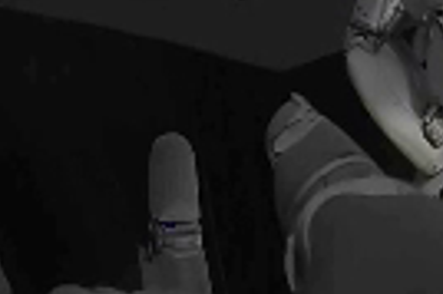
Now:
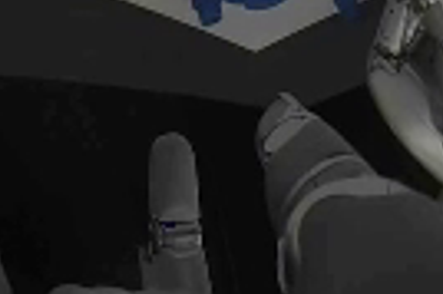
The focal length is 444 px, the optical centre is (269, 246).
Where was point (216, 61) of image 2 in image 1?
[201, 5]
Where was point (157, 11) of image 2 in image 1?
out of view
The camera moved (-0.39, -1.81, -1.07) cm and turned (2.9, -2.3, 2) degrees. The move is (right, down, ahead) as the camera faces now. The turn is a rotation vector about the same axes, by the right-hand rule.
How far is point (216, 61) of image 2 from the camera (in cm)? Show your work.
Match in image 1: (201, 5)
Lens distortion: too large to triangulate
Estimated depth: about 44.7 cm
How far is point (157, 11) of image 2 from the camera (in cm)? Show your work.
Match in image 1: out of view, so can't triangulate
Estimated depth: about 29.5 cm
